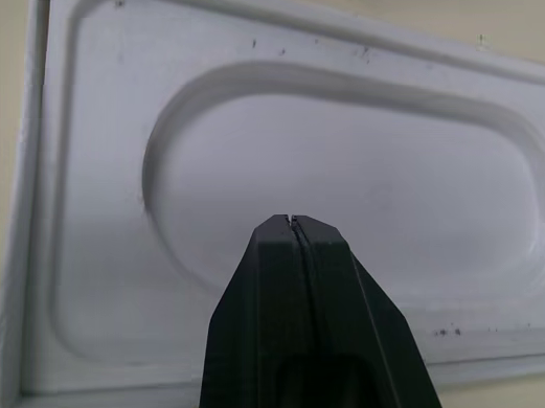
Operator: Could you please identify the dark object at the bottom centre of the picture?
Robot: It is the robot's or hand-held device's black gripper.
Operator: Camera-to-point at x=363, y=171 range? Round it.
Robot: 12 cm.
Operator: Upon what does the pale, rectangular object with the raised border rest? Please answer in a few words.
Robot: On a beige surface.
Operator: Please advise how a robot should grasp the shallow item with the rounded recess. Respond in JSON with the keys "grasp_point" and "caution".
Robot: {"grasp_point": "the raised outer rim", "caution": "Keep the item level and avoid pressing on the flat recessed floor."}
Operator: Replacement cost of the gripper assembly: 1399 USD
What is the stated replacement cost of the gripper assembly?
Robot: The stated replacement cost of the gripper assembly is 1399 USD.
